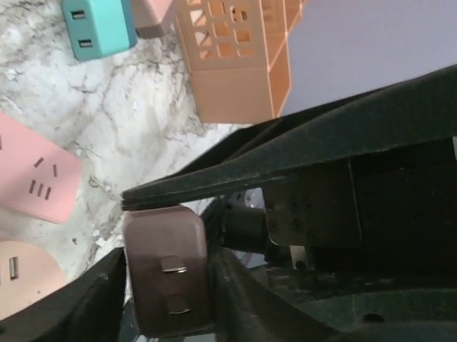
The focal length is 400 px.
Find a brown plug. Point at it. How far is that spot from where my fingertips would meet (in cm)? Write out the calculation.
Where the fingertips would meet: at (168, 255), depth ≈ 14.9 cm
Brown plug: at (166, 288), depth ≈ 13.1 cm
Ahead = object depth - fingertip depth = 13.1 - 14.9 = -1.8 cm
Right of the fingertips ≈ 0.0 cm
Down from the fingertips ≈ 0.9 cm
Total distance = sqrt(ahead^2 + right^2 + down^2) = sqrt((-1.8)^2 + 0.0^2 + 0.9^2) = 2.0 cm
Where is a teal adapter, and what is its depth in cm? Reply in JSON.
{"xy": [98, 20], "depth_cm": 26.2}
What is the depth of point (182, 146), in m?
0.44
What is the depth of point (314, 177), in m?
0.17
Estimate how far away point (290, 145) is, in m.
0.14
